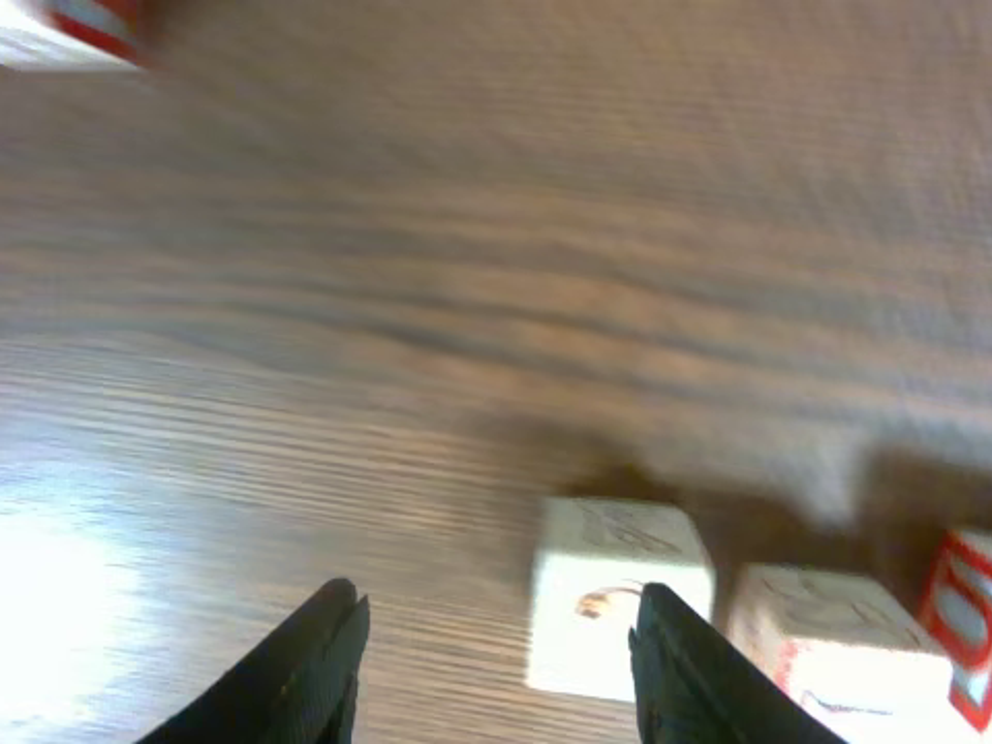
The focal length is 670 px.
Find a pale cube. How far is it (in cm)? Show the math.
Position in the image: (608, 585)
Opposite edges: (612, 698), (628, 500)
Apparent span = sqrt((628 - 612)^2 + (698 - 500)^2) = 199 px
Real span: about 4.0 cm
Distance = focal length * real span / apparent span = 670 * 4.0 / 199 = 13.5 cm
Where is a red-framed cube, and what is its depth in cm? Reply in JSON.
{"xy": [976, 606], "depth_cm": 13.1}
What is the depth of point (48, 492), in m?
0.16
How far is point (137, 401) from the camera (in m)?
0.16
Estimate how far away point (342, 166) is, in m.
0.14
